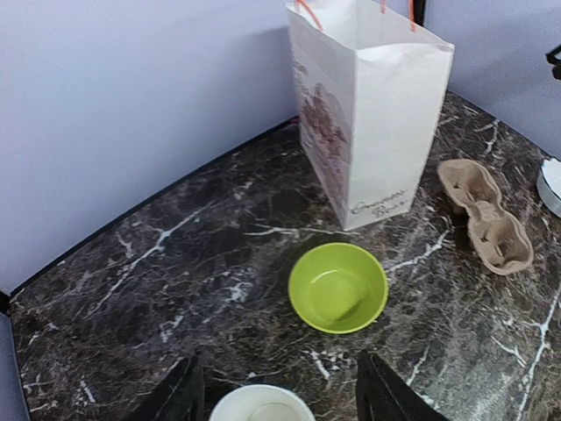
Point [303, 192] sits 48.6 centimeters from the camera.
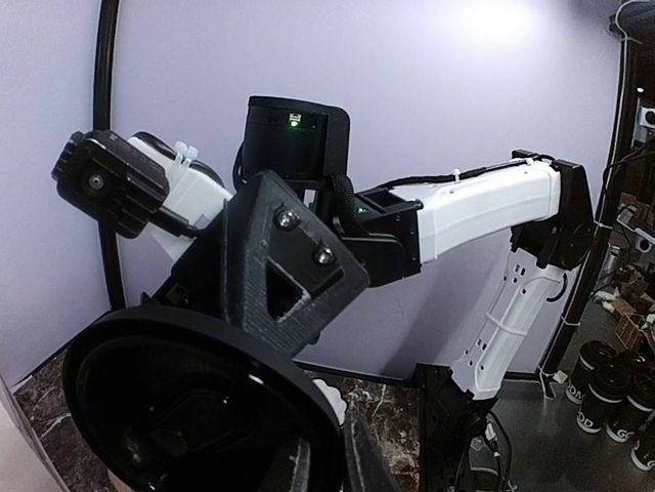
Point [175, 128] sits 62.4 centimeters from the camera.
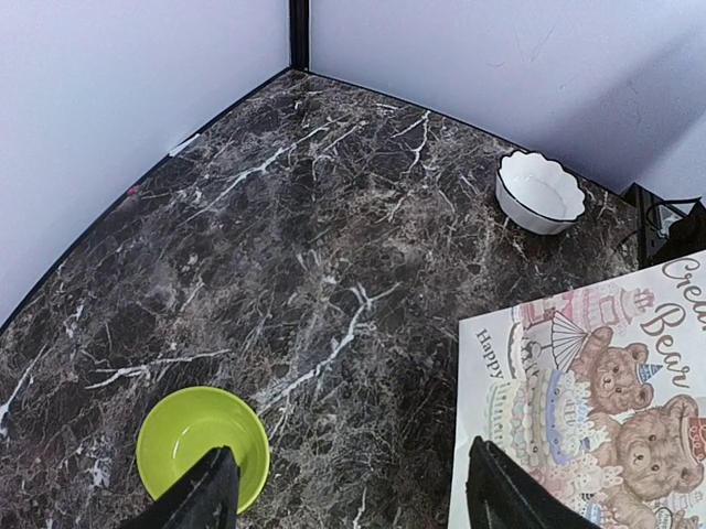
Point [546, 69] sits 51.4 centimeters from the camera.
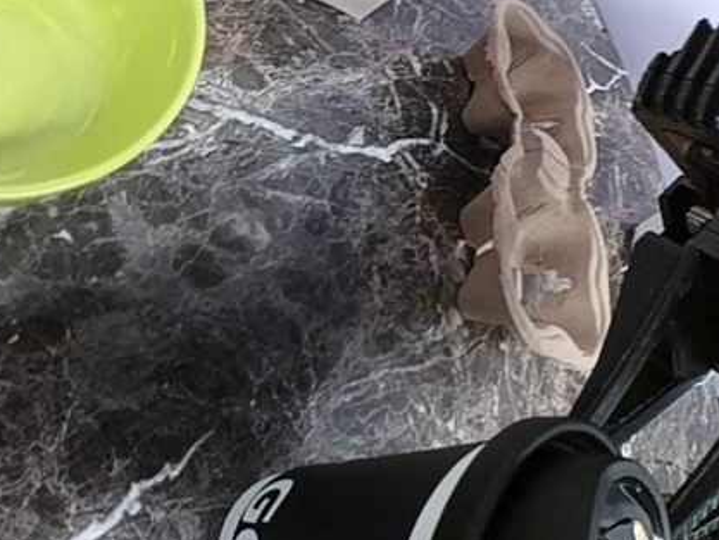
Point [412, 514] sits 11.3 centimeters from the camera.
